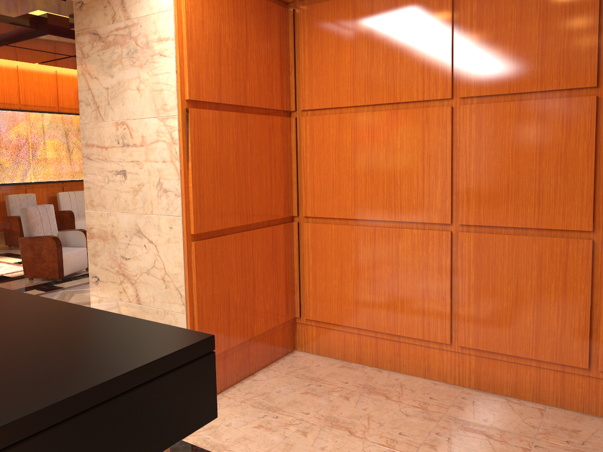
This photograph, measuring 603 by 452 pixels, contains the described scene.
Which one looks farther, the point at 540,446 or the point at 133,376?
the point at 540,446

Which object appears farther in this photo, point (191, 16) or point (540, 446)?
point (191, 16)

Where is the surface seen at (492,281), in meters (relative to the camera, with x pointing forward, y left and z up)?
(3.25, -1.19, -0.48)

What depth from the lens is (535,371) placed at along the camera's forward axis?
319cm

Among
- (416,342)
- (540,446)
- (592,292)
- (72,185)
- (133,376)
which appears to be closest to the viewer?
(133,376)

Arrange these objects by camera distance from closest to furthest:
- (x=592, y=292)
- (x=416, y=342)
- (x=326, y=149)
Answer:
(x=592, y=292) < (x=416, y=342) < (x=326, y=149)

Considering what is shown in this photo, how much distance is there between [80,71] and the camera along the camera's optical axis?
3514mm

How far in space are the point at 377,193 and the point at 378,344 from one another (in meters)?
1.09

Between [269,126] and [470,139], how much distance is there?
1.38 m

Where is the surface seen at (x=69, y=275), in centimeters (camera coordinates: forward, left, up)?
(712, 317, -96)

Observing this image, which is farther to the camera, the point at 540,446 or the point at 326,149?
the point at 326,149

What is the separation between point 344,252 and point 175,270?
1.25 m

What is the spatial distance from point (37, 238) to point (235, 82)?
4.62m

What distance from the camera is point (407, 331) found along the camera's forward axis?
11.8ft

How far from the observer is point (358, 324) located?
150 inches

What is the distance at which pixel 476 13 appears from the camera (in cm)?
317

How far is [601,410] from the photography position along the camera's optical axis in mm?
3011

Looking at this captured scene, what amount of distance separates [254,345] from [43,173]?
8545mm

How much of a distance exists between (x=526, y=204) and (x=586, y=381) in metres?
1.08

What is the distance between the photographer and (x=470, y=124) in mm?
3243

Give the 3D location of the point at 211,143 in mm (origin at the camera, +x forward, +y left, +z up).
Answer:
(3239, 557, 384)

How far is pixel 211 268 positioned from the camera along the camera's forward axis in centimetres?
327

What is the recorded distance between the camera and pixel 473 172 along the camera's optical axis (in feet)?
10.7
